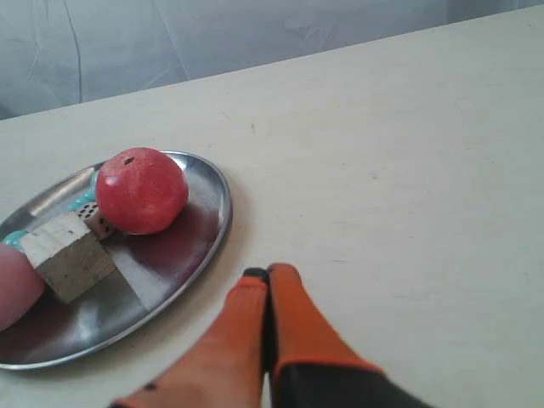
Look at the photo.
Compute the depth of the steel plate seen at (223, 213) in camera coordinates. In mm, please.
403 millimeters
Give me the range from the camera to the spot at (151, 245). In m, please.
0.394 meters
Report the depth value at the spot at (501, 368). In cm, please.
24.5 centimeters
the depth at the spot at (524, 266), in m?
0.292 meters
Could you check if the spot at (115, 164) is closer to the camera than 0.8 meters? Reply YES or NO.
YES
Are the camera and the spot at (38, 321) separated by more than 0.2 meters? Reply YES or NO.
YES
